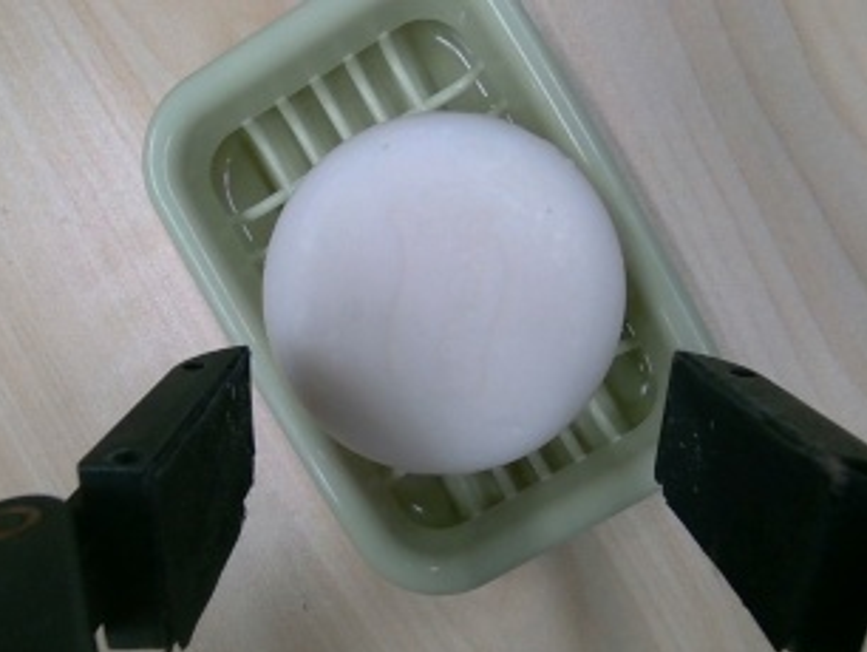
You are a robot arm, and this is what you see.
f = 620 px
To bring the dish at column 196, row 128 to the soap, should the robot move it toward the left or the right side of the image? Return JSON.
Answer: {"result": "right"}
Image-space vertical direction of the soap relative to the dish at column 196, row 128: up or down? Return JSON.
Answer: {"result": "down"}
Does the soap measure wider than 40mm? Return JSON.
Answer: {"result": true}
